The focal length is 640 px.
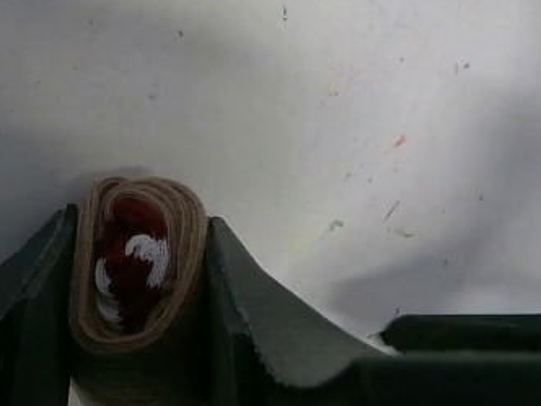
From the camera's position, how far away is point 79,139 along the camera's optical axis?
0.479 feet

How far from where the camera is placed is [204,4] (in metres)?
0.157

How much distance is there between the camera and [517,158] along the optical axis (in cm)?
30.0

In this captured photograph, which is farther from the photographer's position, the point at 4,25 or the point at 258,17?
the point at 258,17

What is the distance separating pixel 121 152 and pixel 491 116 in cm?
17.2

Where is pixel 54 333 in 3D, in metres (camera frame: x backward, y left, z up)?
(-0.078, 0.027, -0.016)

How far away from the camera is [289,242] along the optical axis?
21.3 centimetres

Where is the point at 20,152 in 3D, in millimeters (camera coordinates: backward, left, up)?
(-137, 56, 11)

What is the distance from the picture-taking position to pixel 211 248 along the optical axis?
13.3cm

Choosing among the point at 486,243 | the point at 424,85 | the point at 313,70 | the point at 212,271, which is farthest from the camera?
the point at 486,243

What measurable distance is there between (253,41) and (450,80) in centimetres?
9.9

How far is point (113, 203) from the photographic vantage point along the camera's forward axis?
0.452 feet

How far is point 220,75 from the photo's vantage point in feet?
0.554

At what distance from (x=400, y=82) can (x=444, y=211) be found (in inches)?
2.82

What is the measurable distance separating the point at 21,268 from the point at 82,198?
0.161 feet

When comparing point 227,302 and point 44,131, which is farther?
point 44,131

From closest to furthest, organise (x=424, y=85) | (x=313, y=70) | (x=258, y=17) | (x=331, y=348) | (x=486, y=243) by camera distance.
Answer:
1. (x=331, y=348)
2. (x=258, y=17)
3. (x=313, y=70)
4. (x=424, y=85)
5. (x=486, y=243)

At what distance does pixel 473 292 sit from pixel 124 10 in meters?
0.232

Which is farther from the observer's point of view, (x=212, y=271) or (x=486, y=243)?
(x=486, y=243)

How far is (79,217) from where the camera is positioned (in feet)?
0.456

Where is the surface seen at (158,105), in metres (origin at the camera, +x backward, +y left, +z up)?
(-0.158, 0.028, 0.025)

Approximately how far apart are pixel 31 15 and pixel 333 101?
0.104m

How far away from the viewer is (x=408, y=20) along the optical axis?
21.5 cm
